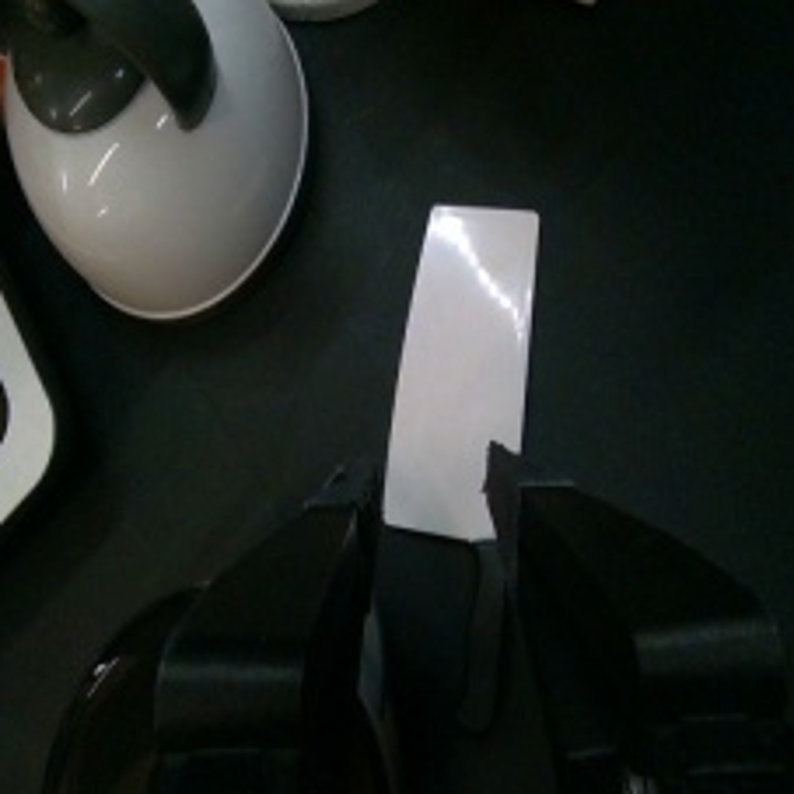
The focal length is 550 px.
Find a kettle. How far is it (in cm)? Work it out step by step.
Location: (155, 117)
Edge pixels: (12, 141), (306, 141)
Size in the image = 306 - 12 = 294 px
Real size ≈ 10.5 cm
Depth = focal length * real size / size in the image = 550 * 10.5 / 294 = 19.6 cm
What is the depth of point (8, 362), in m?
0.213
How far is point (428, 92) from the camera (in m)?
0.234
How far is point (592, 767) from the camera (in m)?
0.100
